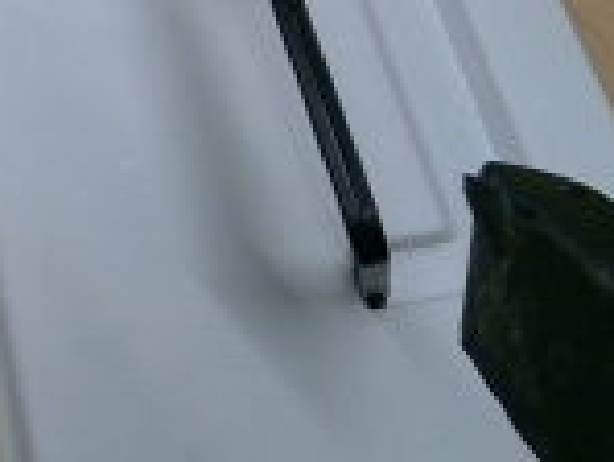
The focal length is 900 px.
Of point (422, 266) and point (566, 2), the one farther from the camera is point (566, 2).
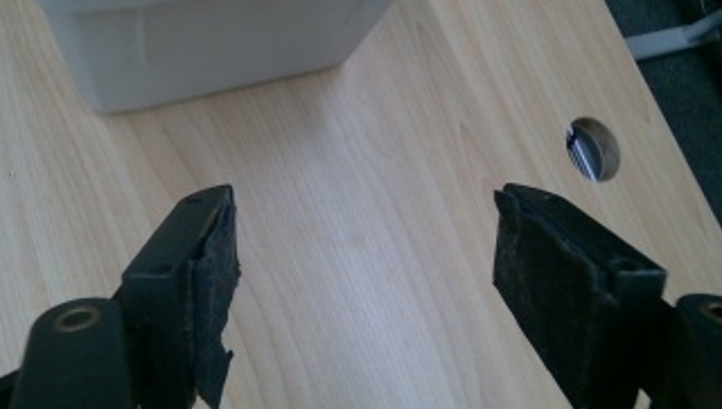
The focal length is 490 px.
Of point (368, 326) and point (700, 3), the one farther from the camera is point (700, 3).
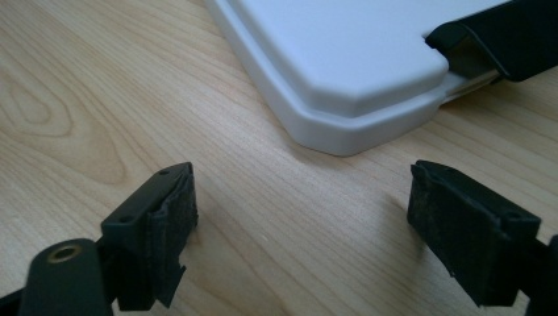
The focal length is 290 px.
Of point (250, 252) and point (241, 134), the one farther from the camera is point (241, 134).
